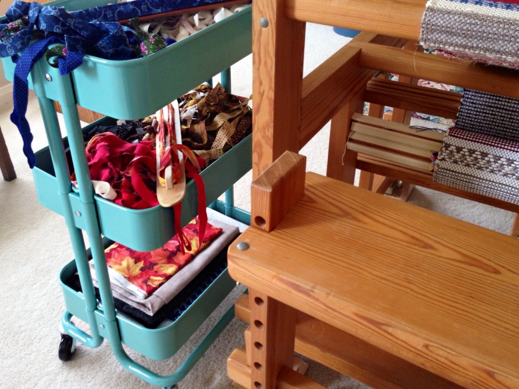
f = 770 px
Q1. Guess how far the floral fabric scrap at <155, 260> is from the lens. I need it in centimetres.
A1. 171.8 cm

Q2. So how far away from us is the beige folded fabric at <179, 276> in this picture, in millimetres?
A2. 1682 mm

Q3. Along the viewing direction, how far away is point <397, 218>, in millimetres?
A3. 1284 mm

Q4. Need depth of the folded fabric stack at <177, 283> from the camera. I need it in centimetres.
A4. 166.4 cm

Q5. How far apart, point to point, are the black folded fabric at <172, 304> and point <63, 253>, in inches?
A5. 19.7 in

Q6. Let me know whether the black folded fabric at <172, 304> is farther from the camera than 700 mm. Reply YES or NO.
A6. YES

